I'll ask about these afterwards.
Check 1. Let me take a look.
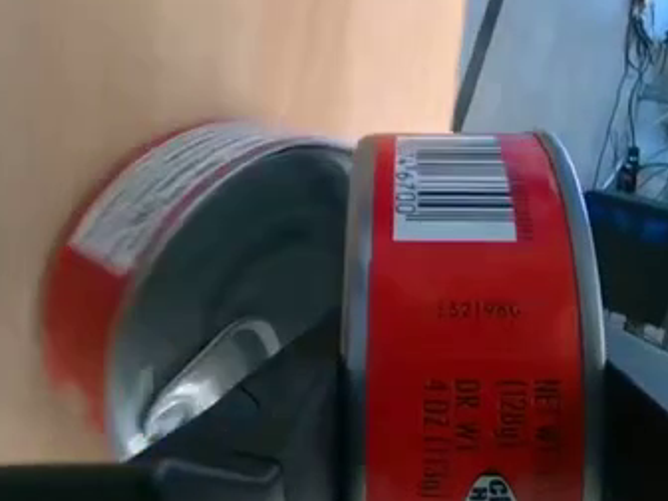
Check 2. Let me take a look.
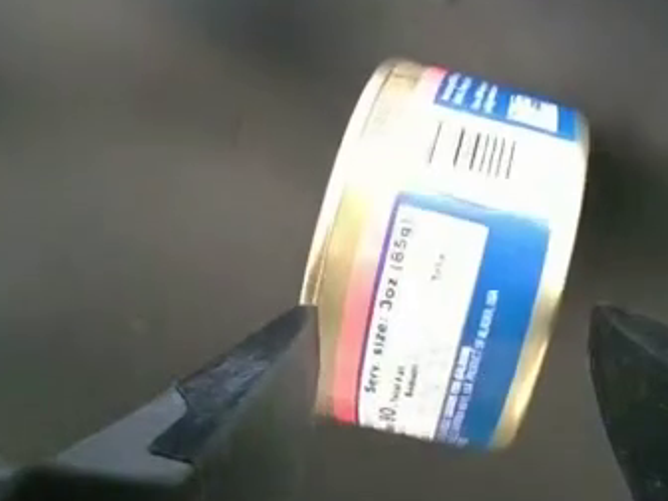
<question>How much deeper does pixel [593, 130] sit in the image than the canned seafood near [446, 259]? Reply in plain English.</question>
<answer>How much farther pixel [593, 130] is than the canned seafood near [446, 259] from the camera: 63 millimeters.</answer>
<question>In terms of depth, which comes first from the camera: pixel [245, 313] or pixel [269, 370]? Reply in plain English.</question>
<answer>In this photo, of pixel [245, 313] and pixel [269, 370], the one closer to the camera is pixel [269, 370].</answer>
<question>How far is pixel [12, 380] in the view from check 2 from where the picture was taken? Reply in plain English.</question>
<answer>In camera coordinates, pixel [12, 380] in the view from check 2 has a depth of 266 millimeters.</answer>
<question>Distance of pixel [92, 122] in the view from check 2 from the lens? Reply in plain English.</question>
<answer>The camera is separated from pixel [92, 122] in the view from check 2 by 230 millimeters.</answer>
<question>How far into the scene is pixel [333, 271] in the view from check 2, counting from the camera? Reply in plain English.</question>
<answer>Measured from the camera, pixel [333, 271] in the view from check 2 is 116 millimeters away.</answer>
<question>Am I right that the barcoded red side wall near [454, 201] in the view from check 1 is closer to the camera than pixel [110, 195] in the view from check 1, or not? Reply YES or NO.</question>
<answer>YES.</answer>
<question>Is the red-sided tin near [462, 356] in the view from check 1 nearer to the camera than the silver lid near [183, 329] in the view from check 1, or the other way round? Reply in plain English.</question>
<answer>Between the red-sided tin near [462, 356] in the view from check 1 and the silver lid near [183, 329] in the view from check 1, the nearer to the camera turns out to be the red-sided tin.</answer>
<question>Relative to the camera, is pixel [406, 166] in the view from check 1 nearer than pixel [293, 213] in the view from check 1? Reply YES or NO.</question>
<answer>YES.</answer>
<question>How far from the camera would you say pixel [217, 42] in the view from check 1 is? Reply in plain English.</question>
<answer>The image puts pixel [217, 42] in the view from check 1 at a depth of 142 millimeters.</answer>
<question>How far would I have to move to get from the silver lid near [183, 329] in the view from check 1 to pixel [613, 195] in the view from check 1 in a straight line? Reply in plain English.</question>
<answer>The estimated distance from pixel [613, 195] in the view from check 1 to the silver lid near [183, 329] in the view from check 1 is 2803 millimeters.</answer>
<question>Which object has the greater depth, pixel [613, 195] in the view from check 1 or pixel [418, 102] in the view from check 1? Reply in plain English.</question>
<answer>As for pixel [613, 195] in the view from check 1 and pixel [418, 102] in the view from check 1, the farther away is pixel [613, 195] in the view from check 1.</answer>
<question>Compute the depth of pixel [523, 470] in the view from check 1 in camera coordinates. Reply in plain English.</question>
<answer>Measured from the camera, pixel [523, 470] in the view from check 1 is 80 millimeters away.</answer>
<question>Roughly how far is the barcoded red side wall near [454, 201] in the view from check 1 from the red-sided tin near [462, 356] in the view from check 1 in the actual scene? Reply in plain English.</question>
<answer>From the barcoded red side wall near [454, 201] in the view from check 1 to the red-sided tin near [462, 356] in the view from check 1 it is 23 millimeters.</answer>
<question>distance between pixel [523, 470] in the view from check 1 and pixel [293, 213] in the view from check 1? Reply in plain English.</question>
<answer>The Euclidean distance from pixel [523, 470] in the view from check 1 to pixel [293, 213] in the view from check 1 measures 67 millimeters.</answer>
